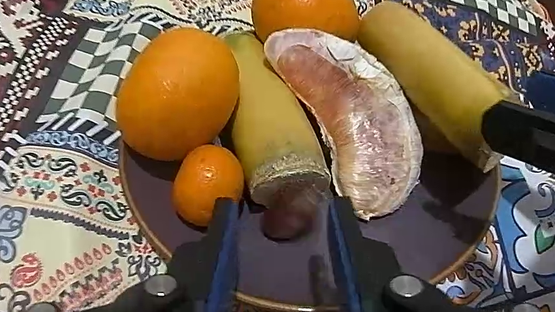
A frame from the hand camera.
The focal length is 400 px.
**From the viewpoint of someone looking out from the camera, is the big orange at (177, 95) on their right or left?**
Left

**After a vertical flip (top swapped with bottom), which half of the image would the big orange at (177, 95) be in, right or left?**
Left

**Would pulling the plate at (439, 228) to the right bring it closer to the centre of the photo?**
No

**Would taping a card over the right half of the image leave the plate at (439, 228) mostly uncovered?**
No

